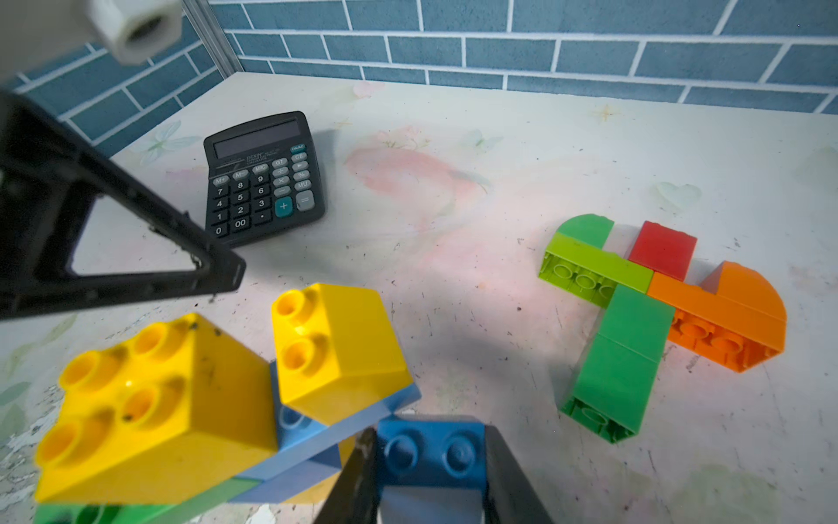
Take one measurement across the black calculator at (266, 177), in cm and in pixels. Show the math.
Real size ≈ 12.1 cm
Edge pixels: (207, 192), (317, 165)
Size in the image = √((317 - 207)² + (192 - 165)²) = 113 px
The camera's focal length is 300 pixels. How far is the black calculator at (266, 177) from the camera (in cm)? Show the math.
Depth = focal length · real size / size in the image = 300 · 12.1 / 113 = 32.1 cm
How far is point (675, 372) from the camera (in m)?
0.185
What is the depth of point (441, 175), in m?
0.325
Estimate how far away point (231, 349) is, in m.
0.087
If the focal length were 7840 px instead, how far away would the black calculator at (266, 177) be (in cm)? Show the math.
Depth = focal length · real size / size in the image = 7840 · 12.1 / 113 = 839.5 cm
